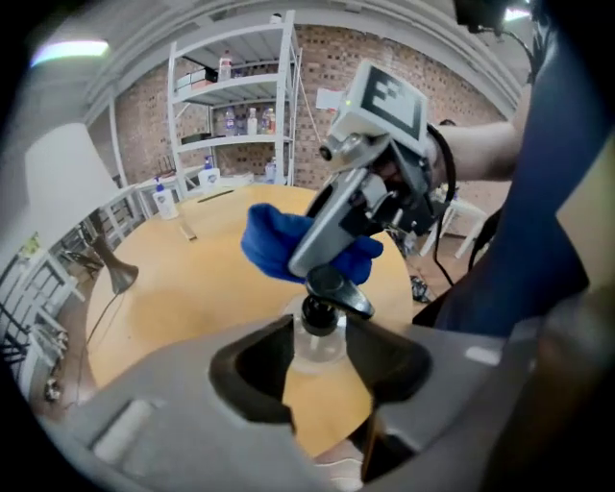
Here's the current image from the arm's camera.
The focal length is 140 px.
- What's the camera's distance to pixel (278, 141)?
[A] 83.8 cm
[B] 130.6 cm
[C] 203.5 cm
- A
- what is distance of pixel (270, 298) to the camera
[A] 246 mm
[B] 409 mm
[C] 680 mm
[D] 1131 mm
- A
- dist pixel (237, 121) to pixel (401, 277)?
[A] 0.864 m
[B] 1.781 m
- B
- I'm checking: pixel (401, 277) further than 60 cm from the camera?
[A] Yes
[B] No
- B
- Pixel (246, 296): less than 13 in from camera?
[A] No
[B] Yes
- B
